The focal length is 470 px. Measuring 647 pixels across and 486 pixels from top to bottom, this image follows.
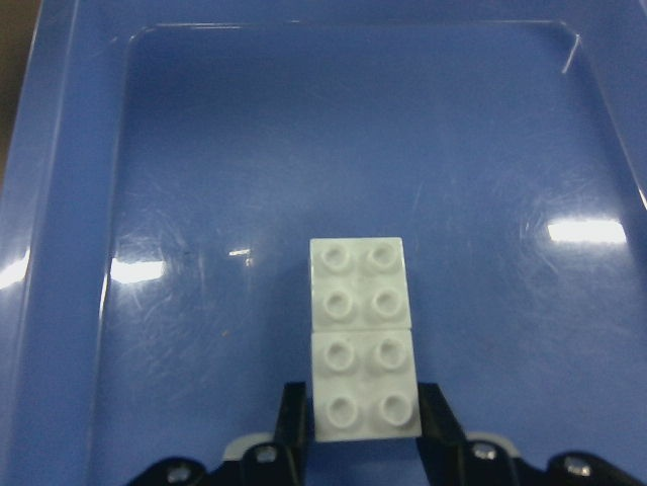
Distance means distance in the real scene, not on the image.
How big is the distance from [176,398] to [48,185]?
0.082 meters

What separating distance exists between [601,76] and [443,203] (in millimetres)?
105

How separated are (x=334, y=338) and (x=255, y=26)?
0.156 m

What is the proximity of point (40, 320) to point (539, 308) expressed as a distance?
0.558 feet

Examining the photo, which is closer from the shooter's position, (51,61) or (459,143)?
(51,61)

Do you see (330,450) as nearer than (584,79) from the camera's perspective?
Yes

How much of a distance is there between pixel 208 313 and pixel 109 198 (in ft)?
0.202

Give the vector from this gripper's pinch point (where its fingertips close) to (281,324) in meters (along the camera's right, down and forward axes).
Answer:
(-0.028, -0.028, 0.009)

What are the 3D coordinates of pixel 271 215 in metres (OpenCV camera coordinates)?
(-0.021, -0.011, 0.186)

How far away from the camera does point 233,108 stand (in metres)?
0.204

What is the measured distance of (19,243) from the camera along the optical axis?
0.144 meters

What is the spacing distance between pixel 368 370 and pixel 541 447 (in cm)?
6.7

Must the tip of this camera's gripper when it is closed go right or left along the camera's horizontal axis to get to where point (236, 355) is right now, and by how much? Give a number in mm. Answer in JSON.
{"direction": "left", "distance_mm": 43}

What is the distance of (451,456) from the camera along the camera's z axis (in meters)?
0.117

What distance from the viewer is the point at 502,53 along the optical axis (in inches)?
8.87

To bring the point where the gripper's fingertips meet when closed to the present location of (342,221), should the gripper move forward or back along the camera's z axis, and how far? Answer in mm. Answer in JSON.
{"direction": "forward", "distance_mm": 26}

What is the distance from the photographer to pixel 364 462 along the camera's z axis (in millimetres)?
154

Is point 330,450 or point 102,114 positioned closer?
point 330,450

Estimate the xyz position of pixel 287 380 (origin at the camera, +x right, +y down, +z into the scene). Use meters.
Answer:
(-0.013, 0.047, 0.162)

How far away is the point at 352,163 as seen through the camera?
19.7cm

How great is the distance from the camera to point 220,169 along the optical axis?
0.192 meters

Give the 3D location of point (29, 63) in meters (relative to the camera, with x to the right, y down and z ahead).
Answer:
(-0.108, -0.065, 0.170)

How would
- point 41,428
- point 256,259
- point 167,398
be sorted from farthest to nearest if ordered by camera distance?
1. point 256,259
2. point 167,398
3. point 41,428

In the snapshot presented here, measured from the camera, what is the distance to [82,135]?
0.176 m

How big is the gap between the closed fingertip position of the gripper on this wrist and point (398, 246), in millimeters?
58

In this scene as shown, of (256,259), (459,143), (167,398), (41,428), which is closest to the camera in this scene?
(41,428)

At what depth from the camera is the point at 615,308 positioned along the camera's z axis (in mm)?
178
